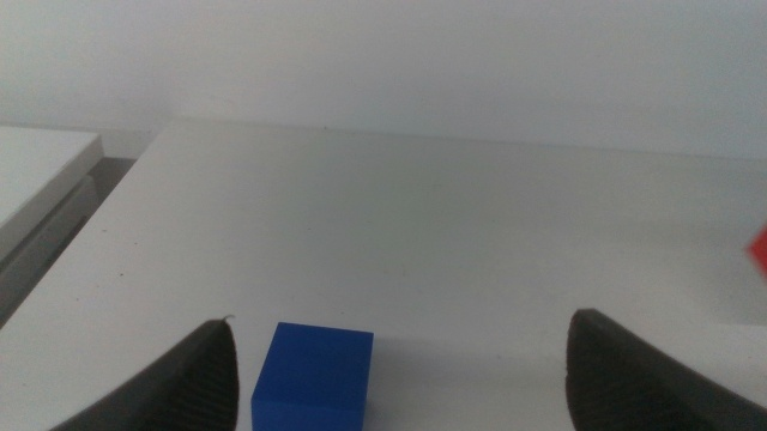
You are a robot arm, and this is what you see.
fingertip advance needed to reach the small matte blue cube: 10.2 centimeters
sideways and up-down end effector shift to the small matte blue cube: 3.9 centimeters to the left, 9.7 centimeters down
